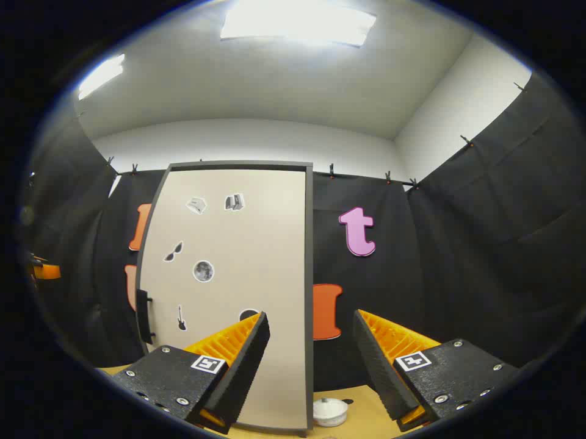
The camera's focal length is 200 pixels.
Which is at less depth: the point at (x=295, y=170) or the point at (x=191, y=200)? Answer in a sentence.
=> The nearer one is the point at (x=191, y=200).
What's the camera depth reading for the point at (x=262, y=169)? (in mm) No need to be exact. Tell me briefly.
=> Approximately 470 mm.
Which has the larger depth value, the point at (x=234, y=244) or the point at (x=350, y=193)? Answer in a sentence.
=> The point at (x=350, y=193) sits farther back.
